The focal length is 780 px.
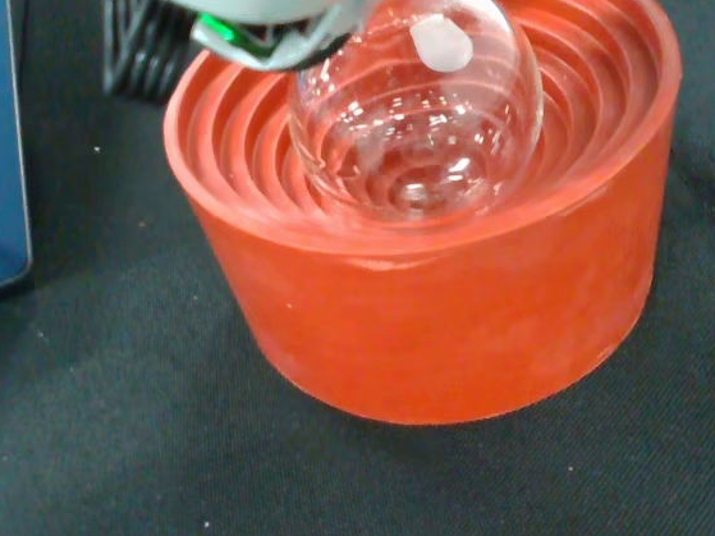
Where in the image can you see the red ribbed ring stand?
[466, 315]

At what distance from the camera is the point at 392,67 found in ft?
0.474

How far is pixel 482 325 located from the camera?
0.129m

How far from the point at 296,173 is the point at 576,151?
56 millimetres

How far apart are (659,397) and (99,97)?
19.6 centimetres

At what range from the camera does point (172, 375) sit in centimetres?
17.1

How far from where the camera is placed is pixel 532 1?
0.543ft

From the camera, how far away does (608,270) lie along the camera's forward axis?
5.28 inches

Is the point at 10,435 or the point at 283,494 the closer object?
the point at 283,494

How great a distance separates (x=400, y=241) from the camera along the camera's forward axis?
11.8 centimetres

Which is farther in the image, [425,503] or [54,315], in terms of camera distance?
[54,315]

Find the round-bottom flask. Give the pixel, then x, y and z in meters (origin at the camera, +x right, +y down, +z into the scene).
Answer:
(413, 110), at (0.011, -0.029, 0.146)

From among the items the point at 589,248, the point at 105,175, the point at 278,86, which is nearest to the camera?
the point at 589,248

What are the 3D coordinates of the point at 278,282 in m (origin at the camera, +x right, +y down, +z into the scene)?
(-0.013, 0.002, 0.132)

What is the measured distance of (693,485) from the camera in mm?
133

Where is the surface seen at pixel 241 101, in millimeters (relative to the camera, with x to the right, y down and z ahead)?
(-24, -35, 166)

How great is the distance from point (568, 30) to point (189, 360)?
0.348ft

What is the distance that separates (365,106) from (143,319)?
0.077 meters

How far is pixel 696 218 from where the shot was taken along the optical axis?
0.571 feet
